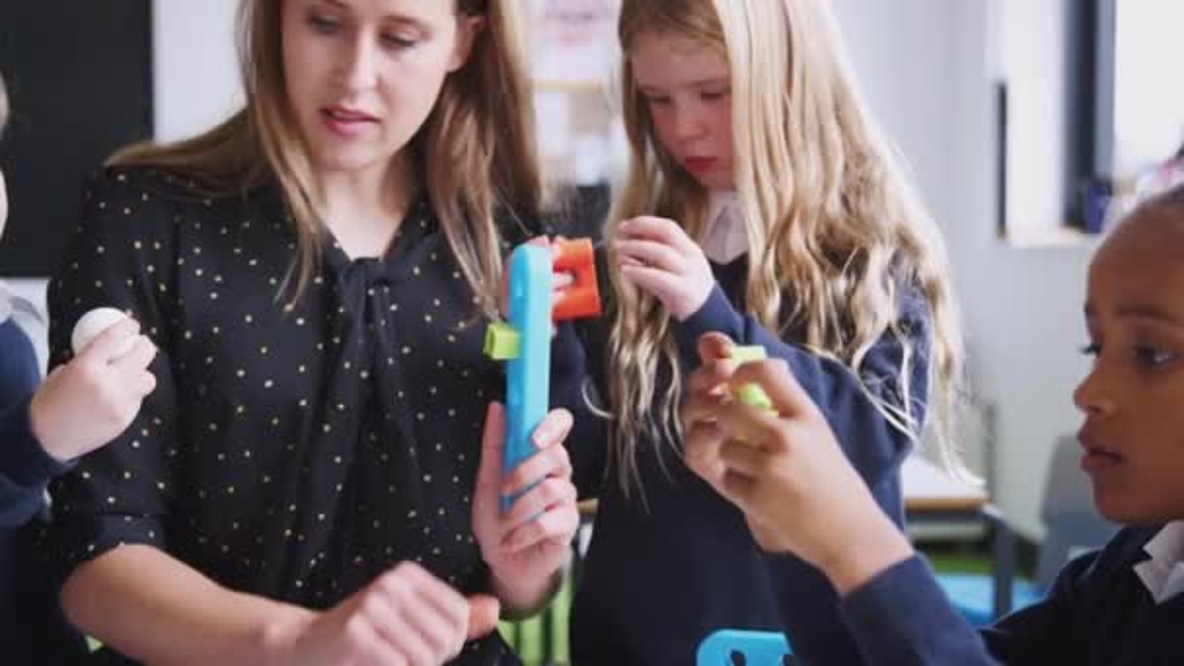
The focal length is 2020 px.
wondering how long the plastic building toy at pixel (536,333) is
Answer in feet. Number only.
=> 0.7
